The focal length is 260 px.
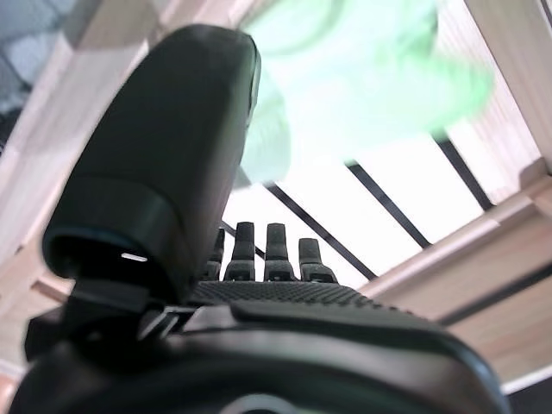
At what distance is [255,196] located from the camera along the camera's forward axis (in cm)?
28.5

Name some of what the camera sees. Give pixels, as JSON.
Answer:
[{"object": "green leaves", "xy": [362, 78]}]

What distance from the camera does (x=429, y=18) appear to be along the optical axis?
19.6 cm

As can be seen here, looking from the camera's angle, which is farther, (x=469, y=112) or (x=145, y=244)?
(x=469, y=112)

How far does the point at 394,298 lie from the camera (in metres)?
0.326

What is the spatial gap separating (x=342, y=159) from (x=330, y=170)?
17mm

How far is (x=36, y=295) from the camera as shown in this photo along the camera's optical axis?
0.246m

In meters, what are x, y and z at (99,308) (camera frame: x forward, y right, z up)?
(0.049, -0.029, -0.019)

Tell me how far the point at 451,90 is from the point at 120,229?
0.925 feet

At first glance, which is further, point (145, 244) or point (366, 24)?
point (366, 24)

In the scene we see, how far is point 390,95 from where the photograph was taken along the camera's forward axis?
0.221 m

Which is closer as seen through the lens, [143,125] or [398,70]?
[143,125]

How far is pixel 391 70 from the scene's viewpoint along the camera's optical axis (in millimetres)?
210

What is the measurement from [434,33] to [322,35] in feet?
0.296

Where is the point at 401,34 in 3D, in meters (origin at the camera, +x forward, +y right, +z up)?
(0.199, 0.113, 0.132)

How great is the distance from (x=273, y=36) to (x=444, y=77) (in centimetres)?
14.8

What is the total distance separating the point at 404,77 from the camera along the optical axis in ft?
0.701

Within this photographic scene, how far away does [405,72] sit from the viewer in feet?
0.696
